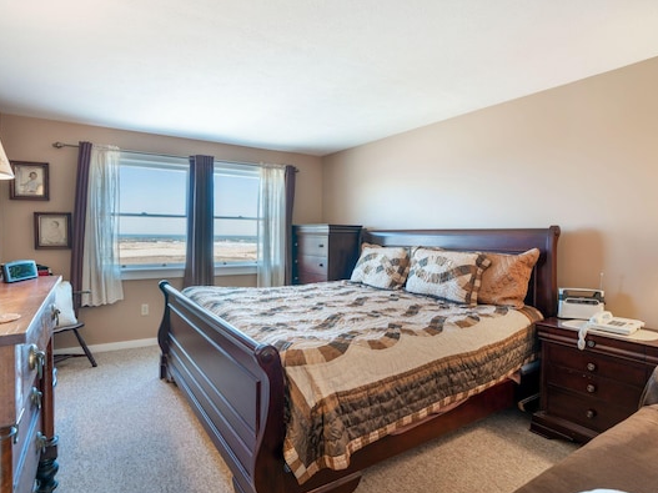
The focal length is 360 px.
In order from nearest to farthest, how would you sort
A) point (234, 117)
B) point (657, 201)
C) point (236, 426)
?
1. point (236, 426)
2. point (657, 201)
3. point (234, 117)

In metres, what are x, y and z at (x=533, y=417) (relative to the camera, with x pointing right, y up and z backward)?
(1.23, -1.03, -2.27)

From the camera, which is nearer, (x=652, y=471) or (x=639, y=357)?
(x=652, y=471)

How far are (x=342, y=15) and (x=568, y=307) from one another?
2.25 meters

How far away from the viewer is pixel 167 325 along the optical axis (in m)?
2.82

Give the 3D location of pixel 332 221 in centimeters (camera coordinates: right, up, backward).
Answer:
(4, 34, -489)

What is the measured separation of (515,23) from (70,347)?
4.33 metres

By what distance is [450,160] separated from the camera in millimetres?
3425

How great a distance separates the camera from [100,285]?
345 centimetres

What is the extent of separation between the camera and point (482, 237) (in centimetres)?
301

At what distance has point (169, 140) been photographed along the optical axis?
3.85 meters

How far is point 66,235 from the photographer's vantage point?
3381 millimetres

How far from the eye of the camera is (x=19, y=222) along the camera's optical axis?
3.21 meters

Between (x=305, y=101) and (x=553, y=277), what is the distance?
2271 millimetres

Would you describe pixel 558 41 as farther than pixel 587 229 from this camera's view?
No

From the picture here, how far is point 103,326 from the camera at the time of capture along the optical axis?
11.7 ft

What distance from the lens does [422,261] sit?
3063 millimetres

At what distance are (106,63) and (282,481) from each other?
2.53 m

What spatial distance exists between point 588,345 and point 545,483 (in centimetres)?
146

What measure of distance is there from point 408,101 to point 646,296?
6.76 ft

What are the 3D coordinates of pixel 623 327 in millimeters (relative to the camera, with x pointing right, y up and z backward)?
(1638, -452, -2126)

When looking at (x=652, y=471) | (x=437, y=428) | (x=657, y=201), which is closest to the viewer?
(x=652, y=471)

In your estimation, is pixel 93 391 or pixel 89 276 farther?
pixel 89 276
